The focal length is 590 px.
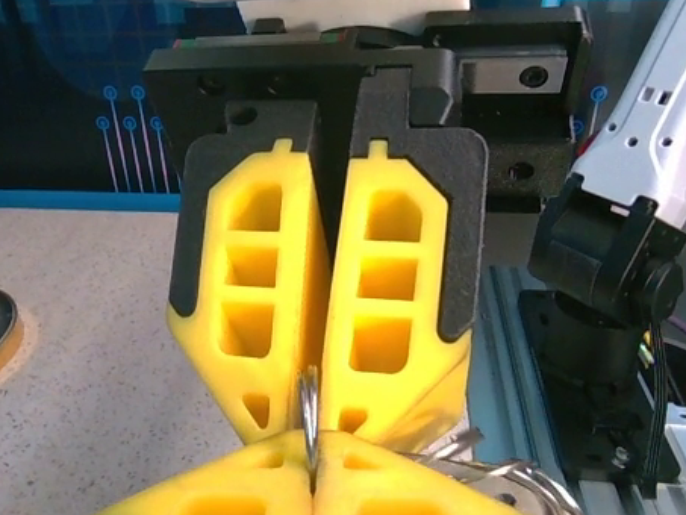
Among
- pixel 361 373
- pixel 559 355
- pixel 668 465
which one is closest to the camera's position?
pixel 361 373

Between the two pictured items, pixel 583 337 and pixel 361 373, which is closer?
pixel 361 373

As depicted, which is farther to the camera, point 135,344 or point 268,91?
point 135,344

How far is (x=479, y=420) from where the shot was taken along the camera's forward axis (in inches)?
16.77

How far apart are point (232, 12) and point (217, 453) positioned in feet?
1.58

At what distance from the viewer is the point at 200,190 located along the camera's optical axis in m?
0.12

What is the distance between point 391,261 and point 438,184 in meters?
0.02

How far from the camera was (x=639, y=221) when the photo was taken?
0.36 metres

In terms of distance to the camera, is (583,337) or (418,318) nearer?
(418,318)

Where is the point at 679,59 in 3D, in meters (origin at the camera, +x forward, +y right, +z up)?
(0.353, 0.196, 0.116)

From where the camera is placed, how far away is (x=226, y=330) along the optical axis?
0.11m

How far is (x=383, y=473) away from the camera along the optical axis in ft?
0.25

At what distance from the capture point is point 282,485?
0.07m

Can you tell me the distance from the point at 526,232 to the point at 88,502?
0.34 metres

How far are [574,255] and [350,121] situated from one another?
0.29m

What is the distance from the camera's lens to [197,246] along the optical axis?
0.11 m

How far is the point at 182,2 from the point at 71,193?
1.013 feet

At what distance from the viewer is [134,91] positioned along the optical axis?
709 mm

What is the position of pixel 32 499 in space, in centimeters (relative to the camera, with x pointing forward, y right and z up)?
(36.5, -19.9, -15.5)

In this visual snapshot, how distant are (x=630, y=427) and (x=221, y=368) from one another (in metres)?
0.38

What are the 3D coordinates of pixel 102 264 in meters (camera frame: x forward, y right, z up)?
(0.609, -0.255, -0.007)

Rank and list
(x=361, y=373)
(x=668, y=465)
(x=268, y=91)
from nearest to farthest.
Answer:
(x=361, y=373)
(x=268, y=91)
(x=668, y=465)

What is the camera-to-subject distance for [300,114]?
4.80 inches
